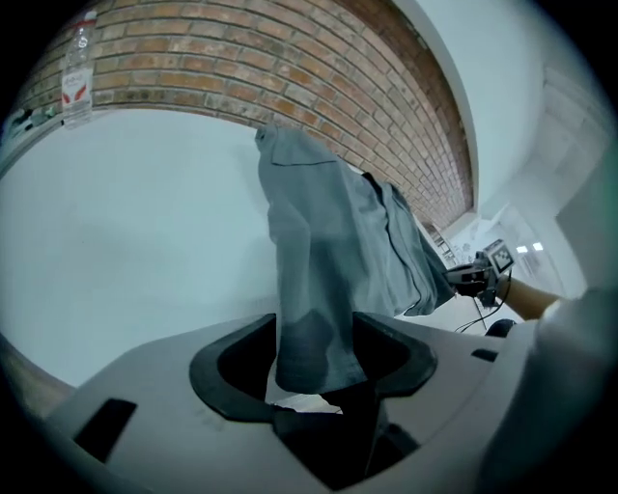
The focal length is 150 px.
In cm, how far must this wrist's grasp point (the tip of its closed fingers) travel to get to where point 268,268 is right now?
6.7

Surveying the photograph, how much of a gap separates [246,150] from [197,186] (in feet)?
0.543

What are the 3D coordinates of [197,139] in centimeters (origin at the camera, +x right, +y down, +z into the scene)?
(-22.6, -20.9, 20.3)

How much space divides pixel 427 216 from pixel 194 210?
6.478ft

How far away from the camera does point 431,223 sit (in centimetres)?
160.9

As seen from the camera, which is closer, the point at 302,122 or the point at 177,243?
the point at 177,243

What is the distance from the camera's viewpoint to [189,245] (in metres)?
0.110

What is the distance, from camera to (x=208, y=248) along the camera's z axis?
0.119m

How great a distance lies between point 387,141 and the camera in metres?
0.602

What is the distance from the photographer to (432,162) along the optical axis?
76.9cm

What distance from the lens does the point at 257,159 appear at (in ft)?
0.839

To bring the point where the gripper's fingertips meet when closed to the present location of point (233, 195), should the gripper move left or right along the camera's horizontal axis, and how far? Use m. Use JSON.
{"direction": "left", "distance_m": 0.112}

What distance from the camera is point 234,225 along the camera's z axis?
14.9cm

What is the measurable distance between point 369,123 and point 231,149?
61.0 cm

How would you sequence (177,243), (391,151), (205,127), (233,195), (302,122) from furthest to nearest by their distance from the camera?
1. (391,151)
2. (302,122)
3. (205,127)
4. (233,195)
5. (177,243)

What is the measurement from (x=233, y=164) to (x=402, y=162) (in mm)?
931

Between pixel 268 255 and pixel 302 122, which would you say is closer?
pixel 268 255

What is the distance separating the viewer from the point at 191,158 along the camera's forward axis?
169 millimetres

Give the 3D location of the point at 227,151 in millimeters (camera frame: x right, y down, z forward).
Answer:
(-161, -177, 224)

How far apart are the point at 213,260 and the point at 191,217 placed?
0.185ft

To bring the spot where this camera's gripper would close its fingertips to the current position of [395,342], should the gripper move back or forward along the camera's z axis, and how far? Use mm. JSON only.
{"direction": "back", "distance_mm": 59}

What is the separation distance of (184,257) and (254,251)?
6.6cm

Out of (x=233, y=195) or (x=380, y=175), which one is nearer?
(x=233, y=195)

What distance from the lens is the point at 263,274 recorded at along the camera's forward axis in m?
0.134

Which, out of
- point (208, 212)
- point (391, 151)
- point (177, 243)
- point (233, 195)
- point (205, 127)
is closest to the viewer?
point (177, 243)

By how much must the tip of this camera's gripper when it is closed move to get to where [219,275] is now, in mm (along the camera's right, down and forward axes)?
(-89, -27, 4)

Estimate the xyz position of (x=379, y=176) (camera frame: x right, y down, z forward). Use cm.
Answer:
(40.9, -42.4, 79.0)
